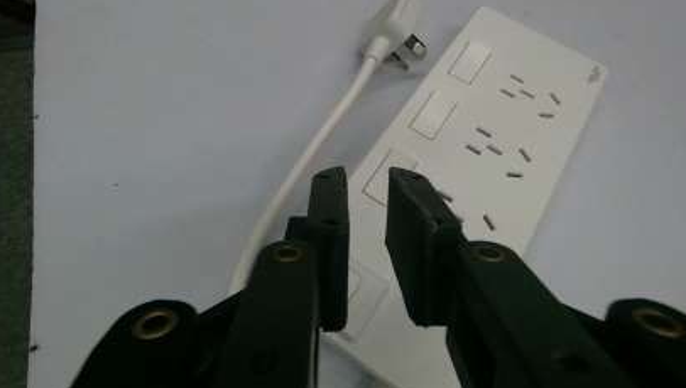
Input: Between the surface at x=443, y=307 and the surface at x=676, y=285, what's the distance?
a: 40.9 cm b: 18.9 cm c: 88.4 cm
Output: b
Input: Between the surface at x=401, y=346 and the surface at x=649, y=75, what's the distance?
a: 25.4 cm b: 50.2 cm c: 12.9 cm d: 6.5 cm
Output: a
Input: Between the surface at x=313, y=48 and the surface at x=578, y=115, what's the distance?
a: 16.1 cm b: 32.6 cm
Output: a
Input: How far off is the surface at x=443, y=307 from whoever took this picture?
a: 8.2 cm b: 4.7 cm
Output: a
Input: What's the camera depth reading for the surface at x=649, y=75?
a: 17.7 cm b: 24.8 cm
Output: b
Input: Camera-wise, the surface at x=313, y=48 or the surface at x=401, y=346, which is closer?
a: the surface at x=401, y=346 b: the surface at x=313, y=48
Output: a
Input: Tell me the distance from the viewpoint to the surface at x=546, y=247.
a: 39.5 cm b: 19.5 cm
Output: b
